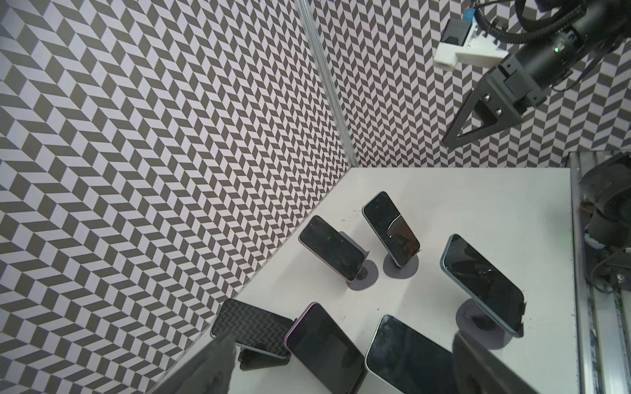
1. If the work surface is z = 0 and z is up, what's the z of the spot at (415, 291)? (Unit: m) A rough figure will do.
Roughly 0.00 m
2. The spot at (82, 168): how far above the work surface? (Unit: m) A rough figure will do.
Roughly 0.42 m
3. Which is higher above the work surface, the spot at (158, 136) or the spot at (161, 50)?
The spot at (161, 50)
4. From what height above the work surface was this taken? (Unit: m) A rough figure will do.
Roughly 0.43 m
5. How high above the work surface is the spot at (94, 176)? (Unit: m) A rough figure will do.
Roughly 0.40 m
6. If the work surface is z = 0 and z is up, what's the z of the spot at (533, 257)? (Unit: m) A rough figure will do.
Roughly 0.00 m
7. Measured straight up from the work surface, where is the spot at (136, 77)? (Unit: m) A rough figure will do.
Roughly 0.51 m
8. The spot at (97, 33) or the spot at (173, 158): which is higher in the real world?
The spot at (97, 33)
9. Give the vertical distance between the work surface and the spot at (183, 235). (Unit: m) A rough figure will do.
Roughly 0.21 m
